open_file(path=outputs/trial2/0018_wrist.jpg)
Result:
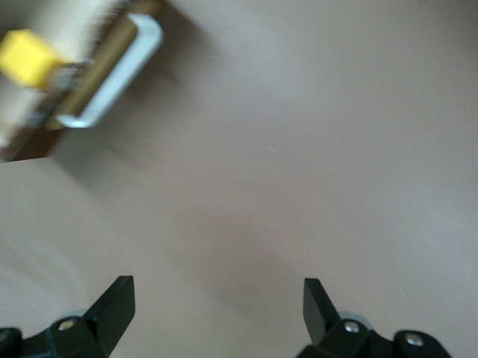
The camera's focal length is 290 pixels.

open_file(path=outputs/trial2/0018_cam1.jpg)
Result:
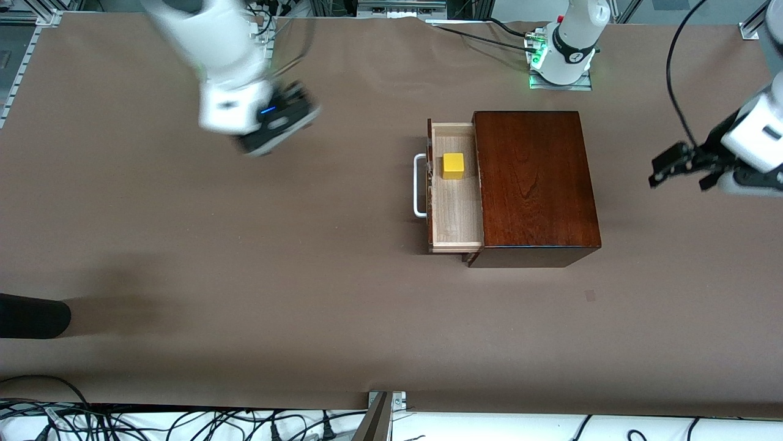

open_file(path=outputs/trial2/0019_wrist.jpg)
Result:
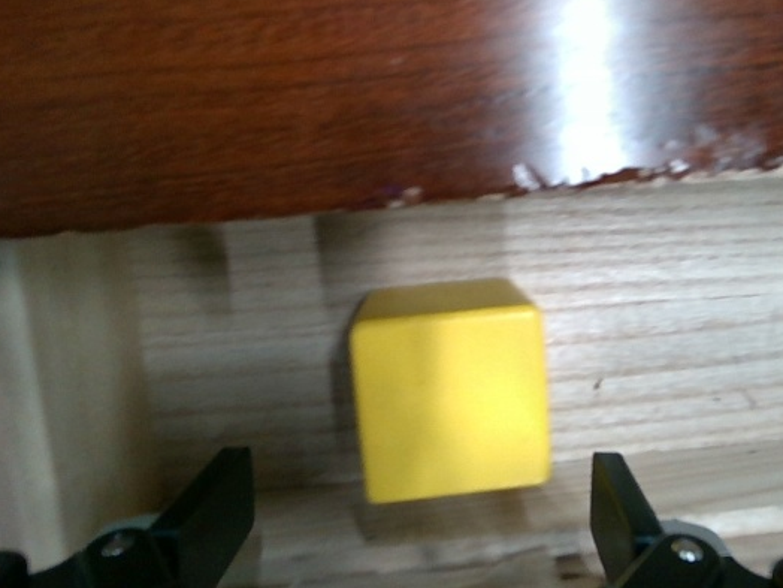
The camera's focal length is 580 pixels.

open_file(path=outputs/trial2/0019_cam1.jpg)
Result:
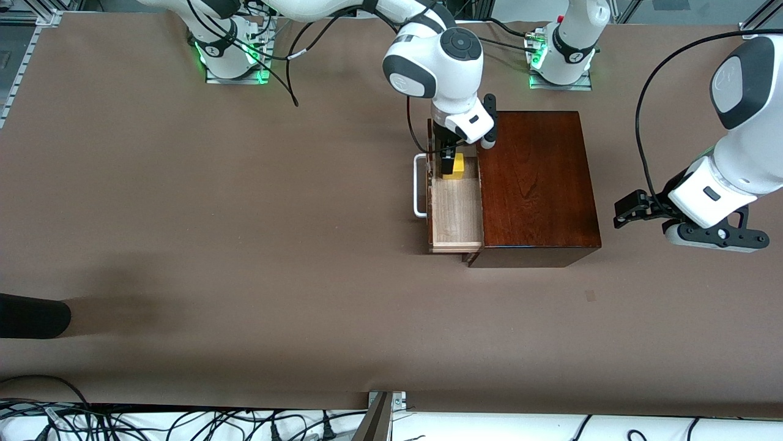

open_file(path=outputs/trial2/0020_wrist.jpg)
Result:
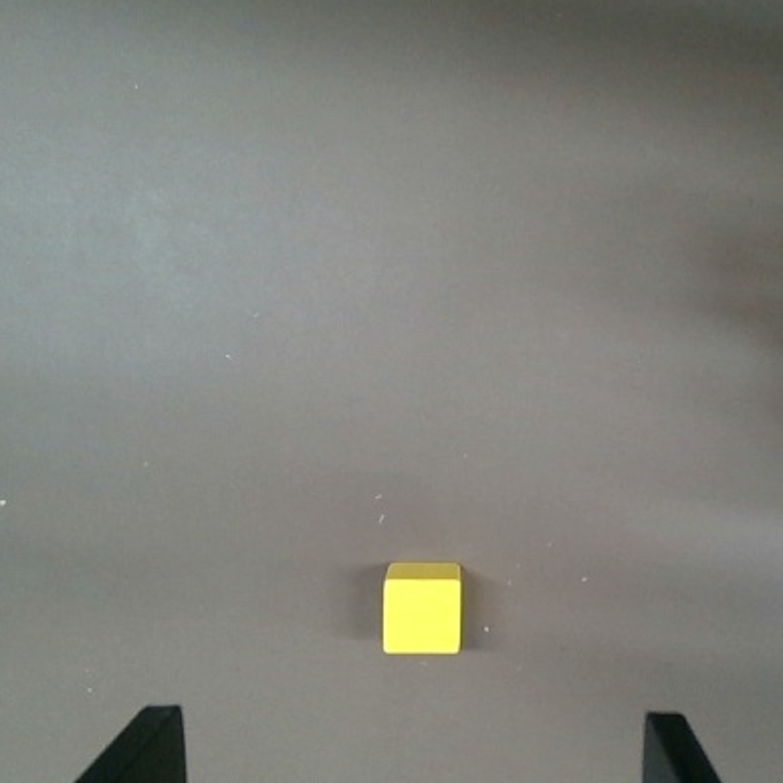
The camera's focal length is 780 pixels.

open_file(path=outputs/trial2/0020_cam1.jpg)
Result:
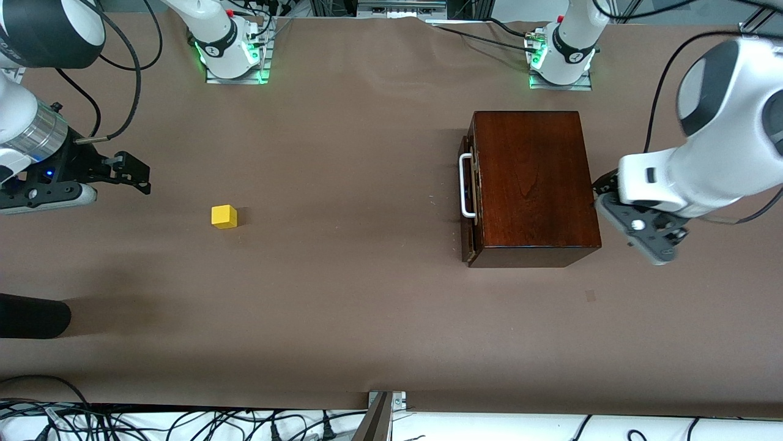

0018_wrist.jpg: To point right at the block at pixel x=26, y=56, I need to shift 24.8 cm left and 18.8 cm up.
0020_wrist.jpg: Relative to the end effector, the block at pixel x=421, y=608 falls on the left.
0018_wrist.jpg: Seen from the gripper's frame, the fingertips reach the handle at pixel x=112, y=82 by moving 15.0 cm left, 16.0 cm up and 22.3 cm forward.
